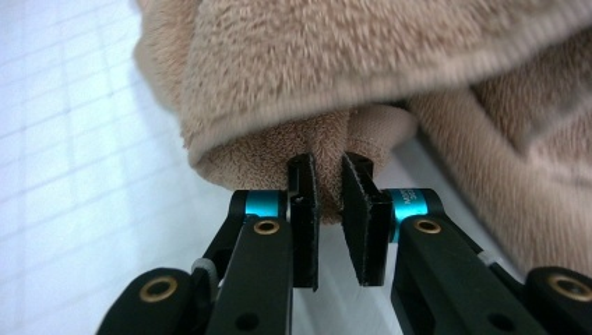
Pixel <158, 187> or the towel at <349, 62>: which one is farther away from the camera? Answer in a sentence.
Pixel <158, 187> is more distant.
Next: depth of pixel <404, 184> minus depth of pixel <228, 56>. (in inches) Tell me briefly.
0.8 inches, approximately.
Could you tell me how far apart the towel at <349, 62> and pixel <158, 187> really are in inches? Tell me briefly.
Around 3.9 inches.
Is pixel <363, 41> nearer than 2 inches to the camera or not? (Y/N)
N
